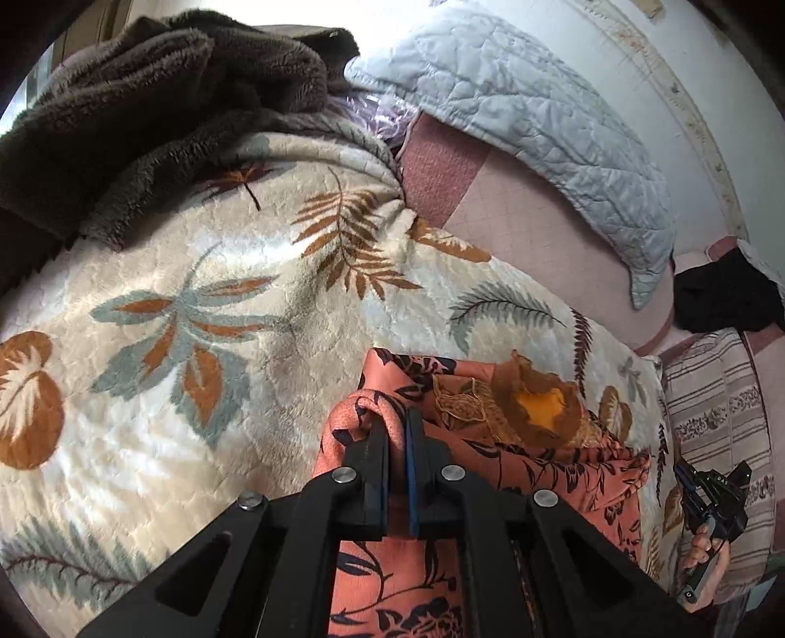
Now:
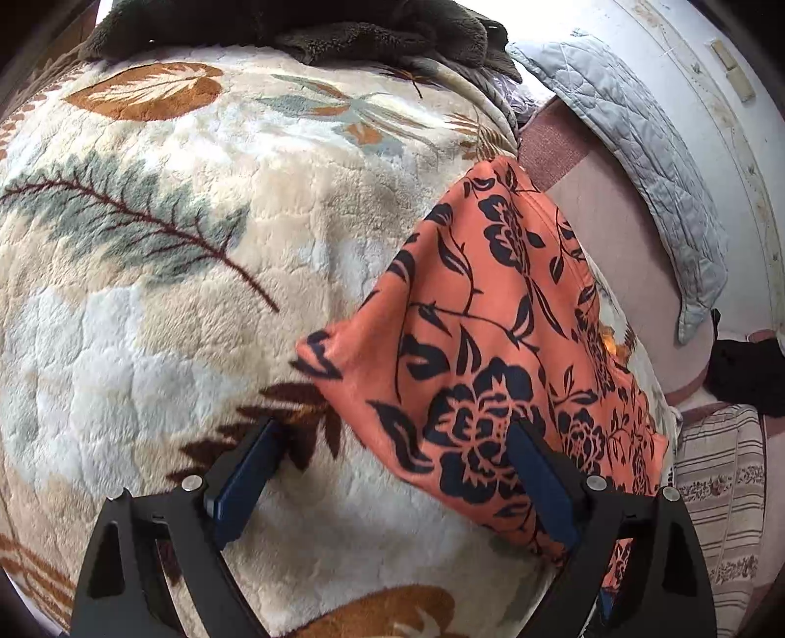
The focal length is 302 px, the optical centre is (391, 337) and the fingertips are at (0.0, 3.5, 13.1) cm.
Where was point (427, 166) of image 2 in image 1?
[284, 365]
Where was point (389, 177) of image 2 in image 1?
[248, 454]
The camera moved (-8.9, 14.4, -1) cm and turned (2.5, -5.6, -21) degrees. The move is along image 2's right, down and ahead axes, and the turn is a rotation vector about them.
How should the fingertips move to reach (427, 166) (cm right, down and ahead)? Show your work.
In image 1: (284, 365)
Lens distortion: too large to triangulate
Depth by eye ≈ 21.8 cm
Right of the camera ≈ 3.0 cm
Down from the camera ≈ -14.0 cm
From the fingertips = (right, down, depth) - fingertips = (3.0, -14.0, 21.8) - (0.0, 3.5, 13.1) = (3.0, -17.5, 8.7) cm
Between the fingers? no
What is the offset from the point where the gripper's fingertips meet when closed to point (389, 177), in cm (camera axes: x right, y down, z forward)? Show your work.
In image 1: (248, 454)
Lens distortion: too large to triangulate
Depth by eye ≈ 17.2 cm
Right of the camera ≈ -0.1 cm
Down from the camera ≈ -10.1 cm
From the fingertips = (right, down, depth) - fingertips = (-0.1, -10.1, 17.2) - (0.0, 3.5, 13.1) = (-0.1, -13.6, 4.1) cm
Between the fingers? no
